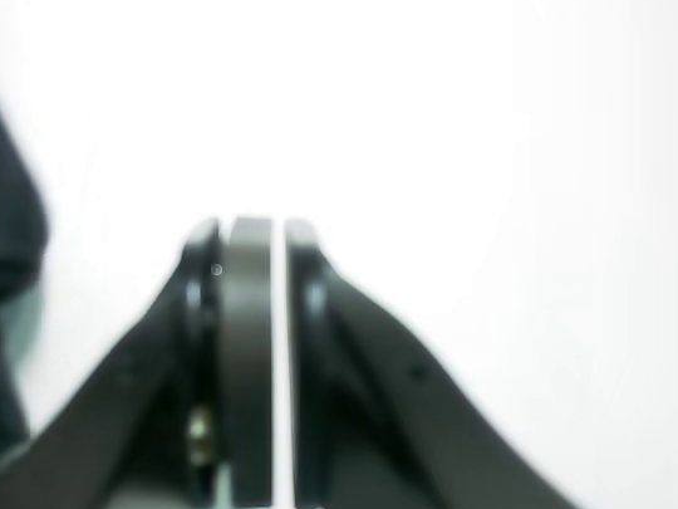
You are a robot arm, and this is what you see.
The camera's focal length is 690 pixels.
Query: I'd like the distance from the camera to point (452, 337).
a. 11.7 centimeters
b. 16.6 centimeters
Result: b
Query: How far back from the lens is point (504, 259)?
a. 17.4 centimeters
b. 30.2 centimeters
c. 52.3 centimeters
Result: a
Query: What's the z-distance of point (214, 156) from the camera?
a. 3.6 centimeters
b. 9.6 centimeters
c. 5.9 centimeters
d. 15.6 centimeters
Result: d
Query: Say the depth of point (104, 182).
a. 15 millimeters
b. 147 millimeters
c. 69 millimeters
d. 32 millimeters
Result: b
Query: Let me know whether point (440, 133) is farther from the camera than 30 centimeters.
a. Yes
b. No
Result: b
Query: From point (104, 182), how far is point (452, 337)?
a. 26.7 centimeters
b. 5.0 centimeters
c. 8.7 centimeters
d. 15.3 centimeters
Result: c
